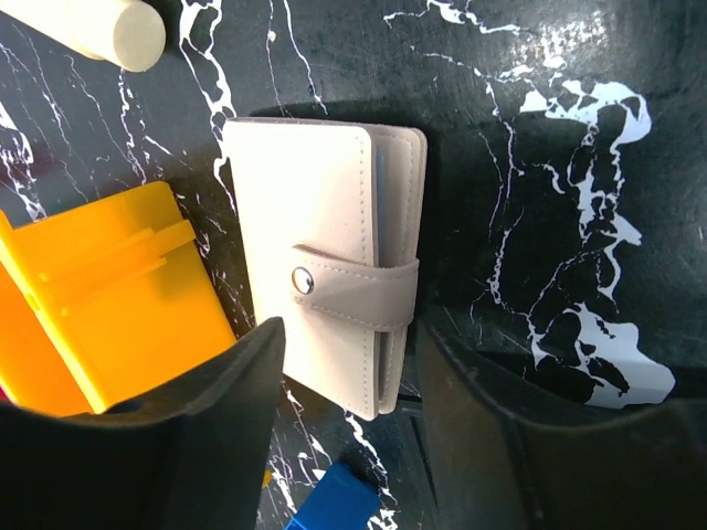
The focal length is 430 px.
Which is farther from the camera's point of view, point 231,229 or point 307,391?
point 307,391

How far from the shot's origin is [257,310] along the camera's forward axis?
0.611 feet

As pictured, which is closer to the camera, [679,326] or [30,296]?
[679,326]

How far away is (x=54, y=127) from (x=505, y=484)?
0.29 metres

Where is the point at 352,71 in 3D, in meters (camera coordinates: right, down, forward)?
(0.000, -0.064, 0.139)

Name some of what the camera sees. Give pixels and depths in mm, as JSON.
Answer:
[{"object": "yellow bin", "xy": [99, 298], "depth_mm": 176}, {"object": "black marbled table", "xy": [529, 133], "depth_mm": 120}, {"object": "card holder", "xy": [315, 275], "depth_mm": 147}, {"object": "blue block", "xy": [331, 502], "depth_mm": 220}, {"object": "cream rod", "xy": [95, 29], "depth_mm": 154}]

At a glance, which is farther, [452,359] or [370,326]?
[370,326]

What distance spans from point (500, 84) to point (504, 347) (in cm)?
8.8

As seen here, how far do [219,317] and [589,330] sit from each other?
0.581 feet

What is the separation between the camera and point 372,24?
130mm

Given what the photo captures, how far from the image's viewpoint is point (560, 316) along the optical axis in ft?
0.46

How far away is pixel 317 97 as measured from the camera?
15.0 centimetres

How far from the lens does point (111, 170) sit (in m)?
0.23

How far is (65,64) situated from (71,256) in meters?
0.11

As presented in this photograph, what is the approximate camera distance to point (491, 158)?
129 millimetres

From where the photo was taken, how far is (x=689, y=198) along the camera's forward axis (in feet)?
0.35

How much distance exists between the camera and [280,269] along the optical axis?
16.4 cm

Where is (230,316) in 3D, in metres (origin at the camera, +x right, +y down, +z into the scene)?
(-0.068, 0.026, 0.237)
